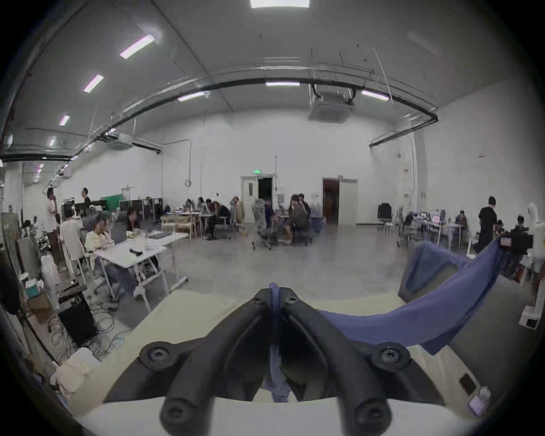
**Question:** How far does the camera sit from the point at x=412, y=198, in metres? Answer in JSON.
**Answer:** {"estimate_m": 5.534}

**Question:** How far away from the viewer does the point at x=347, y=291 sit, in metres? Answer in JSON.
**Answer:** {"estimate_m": 2.038}

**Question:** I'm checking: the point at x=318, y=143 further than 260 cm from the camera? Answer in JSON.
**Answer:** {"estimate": true}

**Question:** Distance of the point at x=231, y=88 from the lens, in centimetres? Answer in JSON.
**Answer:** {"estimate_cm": 458.2}

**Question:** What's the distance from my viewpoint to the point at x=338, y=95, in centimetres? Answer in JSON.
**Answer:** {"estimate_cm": 271.7}

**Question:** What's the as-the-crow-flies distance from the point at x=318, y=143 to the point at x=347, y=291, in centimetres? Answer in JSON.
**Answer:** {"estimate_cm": 624.7}

